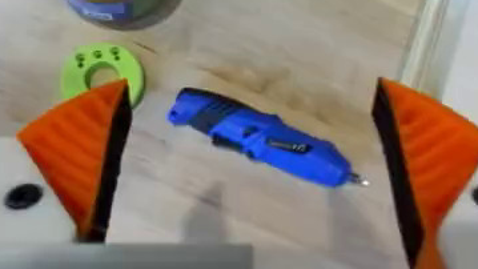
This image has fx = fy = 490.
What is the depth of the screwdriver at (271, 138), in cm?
52.3
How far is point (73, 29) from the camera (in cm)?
57.6
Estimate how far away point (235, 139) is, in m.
0.52
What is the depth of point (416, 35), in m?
0.62
